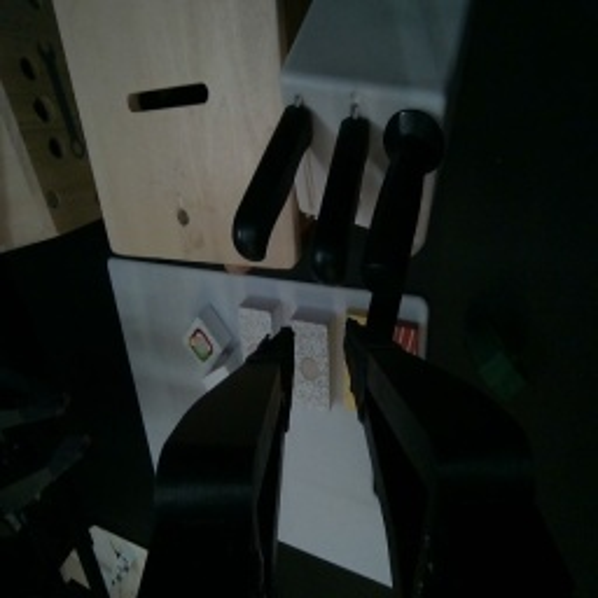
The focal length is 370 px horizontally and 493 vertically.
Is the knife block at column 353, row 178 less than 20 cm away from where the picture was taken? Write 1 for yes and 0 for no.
1
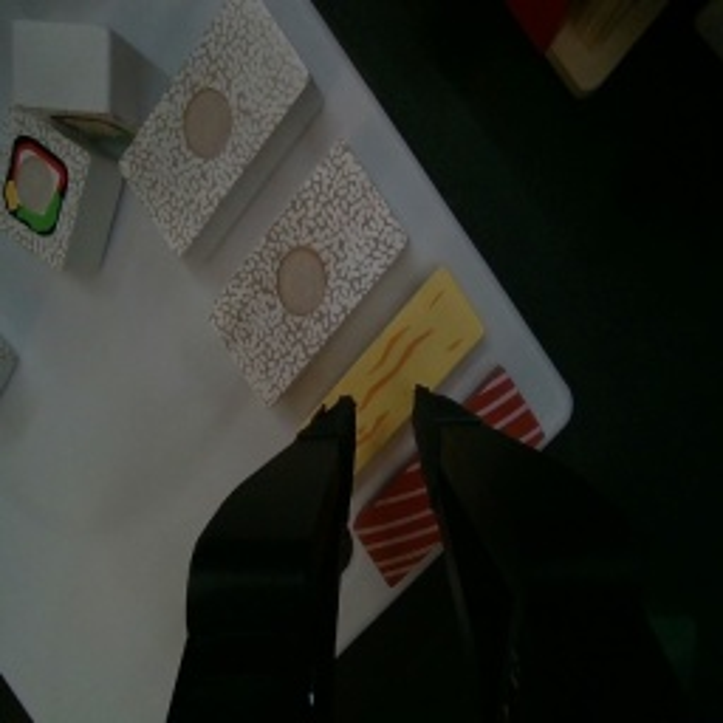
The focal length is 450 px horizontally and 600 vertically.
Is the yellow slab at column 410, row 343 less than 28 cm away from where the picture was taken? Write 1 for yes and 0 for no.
1
